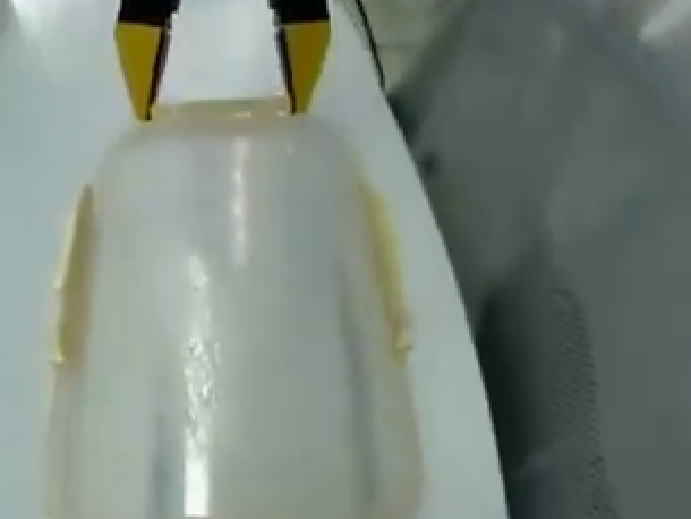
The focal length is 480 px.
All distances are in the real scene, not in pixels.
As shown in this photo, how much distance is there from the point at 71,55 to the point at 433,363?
506mm

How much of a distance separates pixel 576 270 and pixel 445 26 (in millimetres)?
230

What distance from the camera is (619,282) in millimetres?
227

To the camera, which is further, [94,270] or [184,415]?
[94,270]

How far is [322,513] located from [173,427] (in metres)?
0.071

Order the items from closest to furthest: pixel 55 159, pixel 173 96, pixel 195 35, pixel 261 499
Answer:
1. pixel 261 499
2. pixel 55 159
3. pixel 173 96
4. pixel 195 35

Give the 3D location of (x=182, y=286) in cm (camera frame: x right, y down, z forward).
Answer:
(-7.5, 1.2, 21.3)

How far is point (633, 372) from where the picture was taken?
20.4 cm

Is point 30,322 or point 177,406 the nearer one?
point 177,406

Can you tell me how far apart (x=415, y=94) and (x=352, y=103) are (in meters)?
0.057

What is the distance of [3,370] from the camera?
0.229 meters

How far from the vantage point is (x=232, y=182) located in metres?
0.252

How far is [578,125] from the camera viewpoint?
10.33 inches

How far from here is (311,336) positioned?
0.210 metres

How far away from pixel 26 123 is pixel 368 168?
32.3cm

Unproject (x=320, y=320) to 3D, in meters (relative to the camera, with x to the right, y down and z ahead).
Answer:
(-0.011, 0.027, 0.216)

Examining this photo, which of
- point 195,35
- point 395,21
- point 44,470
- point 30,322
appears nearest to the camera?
point 44,470

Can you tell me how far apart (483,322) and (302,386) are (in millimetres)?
156

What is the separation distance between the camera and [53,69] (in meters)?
0.441

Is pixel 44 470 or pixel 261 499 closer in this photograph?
pixel 261 499

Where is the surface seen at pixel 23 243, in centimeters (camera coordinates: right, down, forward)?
(-22.6, -1.9, 28.8)

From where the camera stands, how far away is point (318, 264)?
23.3cm

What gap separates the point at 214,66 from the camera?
43.7 centimetres
